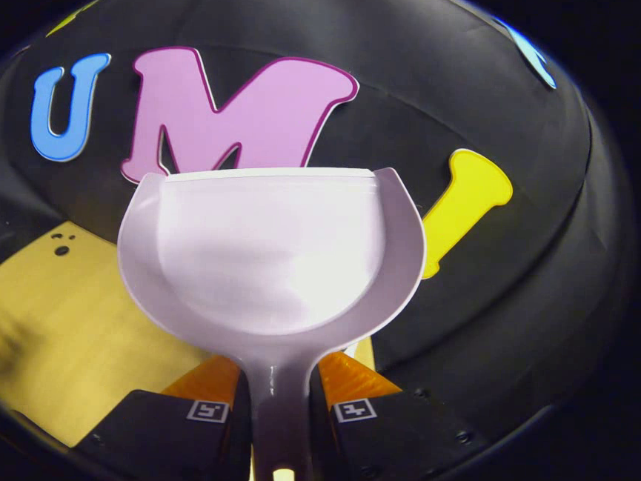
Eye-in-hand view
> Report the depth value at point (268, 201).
~16.3 centimetres
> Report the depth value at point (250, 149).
~25.2 centimetres
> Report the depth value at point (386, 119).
~23.5 centimetres
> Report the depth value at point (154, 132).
~22.0 centimetres
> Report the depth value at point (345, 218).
~16.8 centimetres
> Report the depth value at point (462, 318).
~42.8 centimetres
